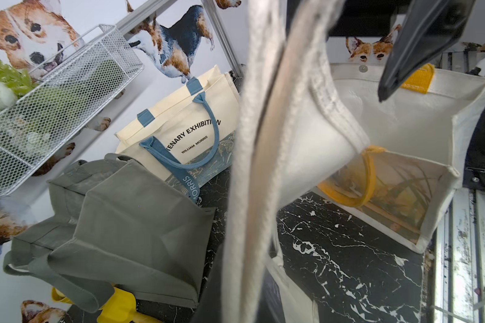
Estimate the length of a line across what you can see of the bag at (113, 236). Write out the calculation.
Physical size ≈ 31.8 cm
Endpoints: (53, 207), (201, 279)
Size in pixels = sqrt((201 - 53)^2 + (279 - 207)^2) = 165 px
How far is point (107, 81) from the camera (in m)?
0.489
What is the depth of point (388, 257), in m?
0.359
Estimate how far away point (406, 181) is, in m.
0.260
